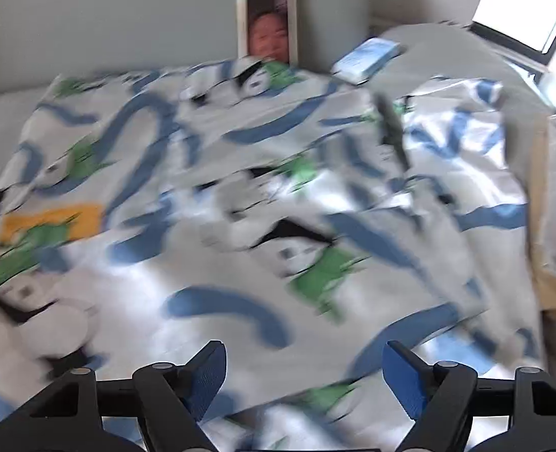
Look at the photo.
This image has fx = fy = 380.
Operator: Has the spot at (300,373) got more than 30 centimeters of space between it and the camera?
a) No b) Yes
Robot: a) No
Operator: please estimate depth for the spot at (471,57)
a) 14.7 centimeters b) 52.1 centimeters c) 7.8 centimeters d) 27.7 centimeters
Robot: b) 52.1 centimeters
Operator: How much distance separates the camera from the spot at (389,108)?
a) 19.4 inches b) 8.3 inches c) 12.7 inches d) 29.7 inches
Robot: a) 19.4 inches
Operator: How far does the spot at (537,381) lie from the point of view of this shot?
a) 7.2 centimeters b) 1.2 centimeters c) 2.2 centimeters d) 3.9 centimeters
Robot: a) 7.2 centimeters
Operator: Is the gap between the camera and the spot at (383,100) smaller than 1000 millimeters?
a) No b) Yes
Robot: b) Yes
